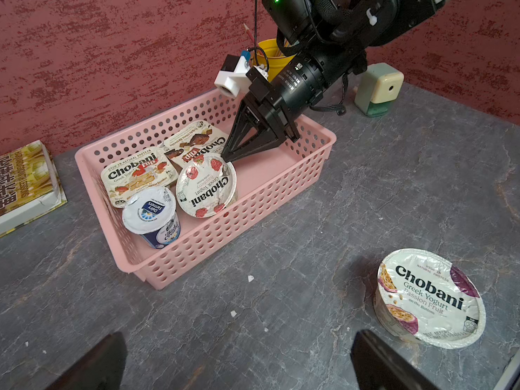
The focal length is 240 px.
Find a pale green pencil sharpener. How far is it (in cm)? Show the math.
Pixel: (378, 89)
Edge pixels: (360, 81), (395, 99)
Span in the image = sqrt((395 - 360)^2 + (99 - 81)^2) = 39 px
Real span: about 7.9 cm
Depth = focal length * real span / span in the image = 240 * 7.9 / 39 = 48.6 cm
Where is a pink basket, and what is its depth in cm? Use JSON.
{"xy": [228, 226], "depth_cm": 32.3}
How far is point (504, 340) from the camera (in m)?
0.26
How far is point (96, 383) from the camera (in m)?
0.08
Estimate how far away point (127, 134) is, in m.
0.41
